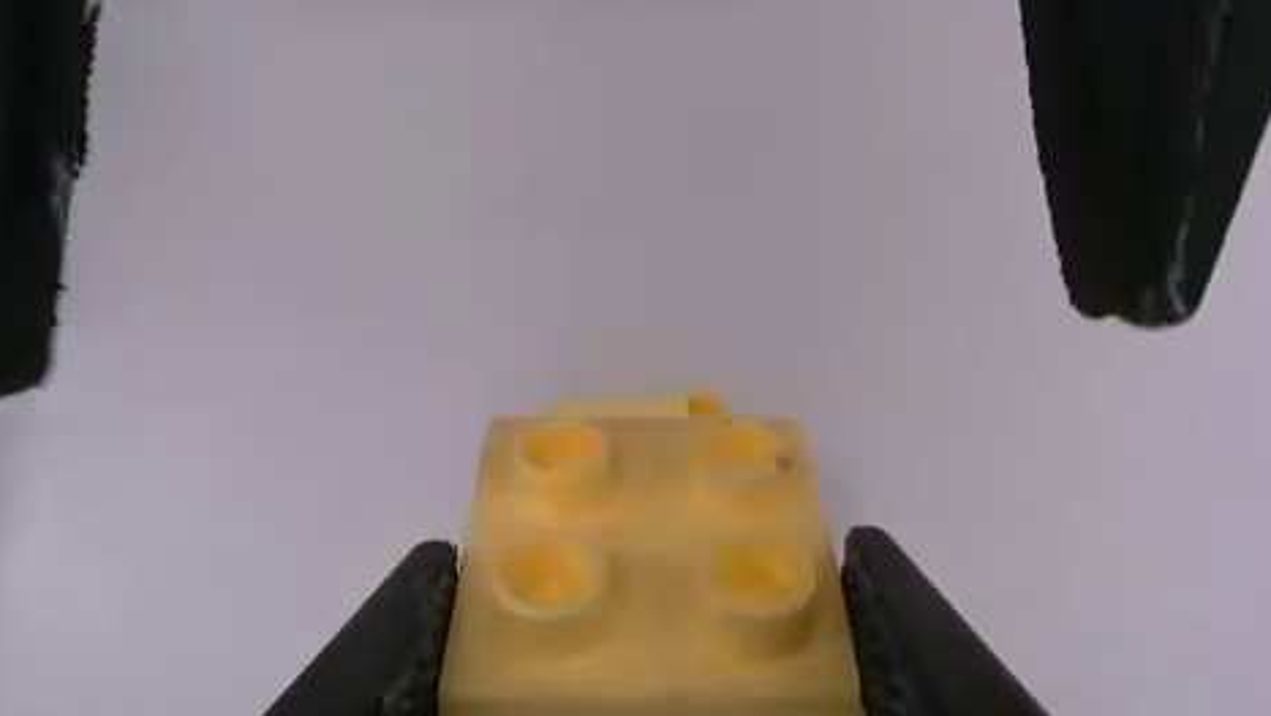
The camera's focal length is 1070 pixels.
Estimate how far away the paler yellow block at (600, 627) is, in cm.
8.1
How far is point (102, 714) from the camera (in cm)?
27.2
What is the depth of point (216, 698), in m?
0.272
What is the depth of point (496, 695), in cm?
7.6
